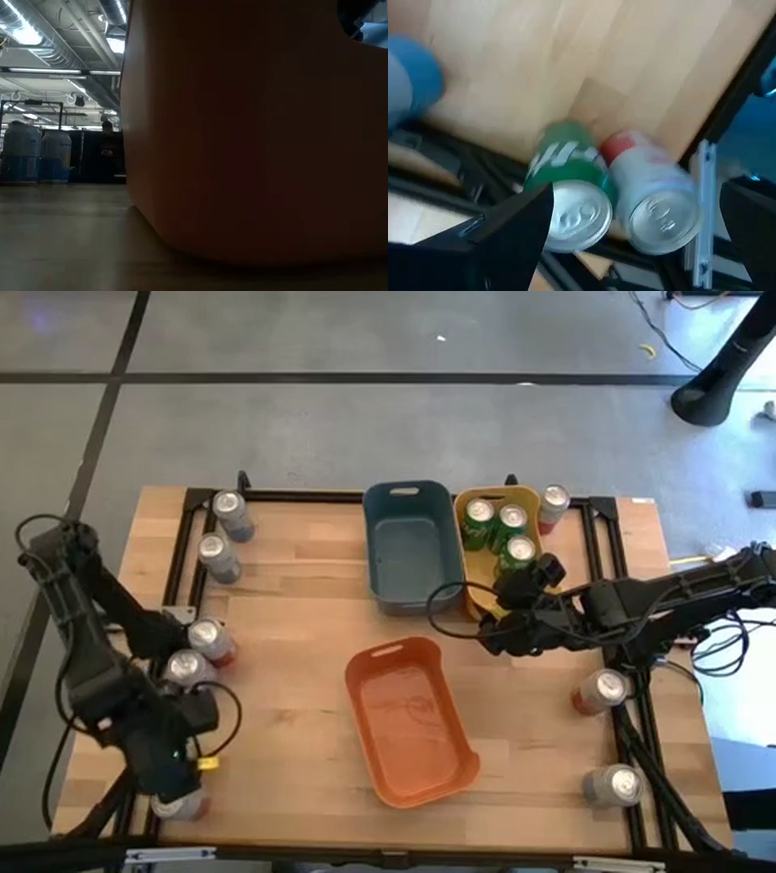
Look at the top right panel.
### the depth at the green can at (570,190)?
~16.6cm

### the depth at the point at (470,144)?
~27.0cm

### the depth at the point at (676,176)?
~18.7cm

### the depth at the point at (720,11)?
~23.8cm

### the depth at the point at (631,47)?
~24.7cm

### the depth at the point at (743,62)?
~26.0cm

